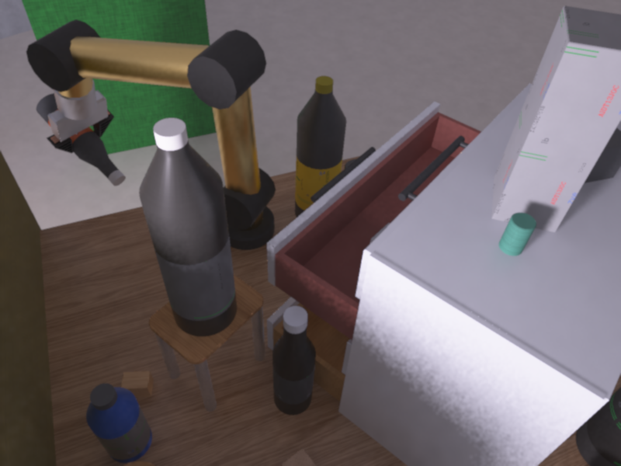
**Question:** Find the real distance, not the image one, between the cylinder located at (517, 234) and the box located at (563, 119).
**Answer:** roughly 11.3 centimetres

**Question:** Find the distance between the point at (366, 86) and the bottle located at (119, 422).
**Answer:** roughly 218.6 centimetres

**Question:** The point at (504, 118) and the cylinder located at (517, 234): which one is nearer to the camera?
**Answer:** the cylinder located at (517, 234)

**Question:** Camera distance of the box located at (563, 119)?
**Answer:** roughly 45.6 centimetres

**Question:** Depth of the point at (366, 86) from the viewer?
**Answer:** roughly 254.8 centimetres

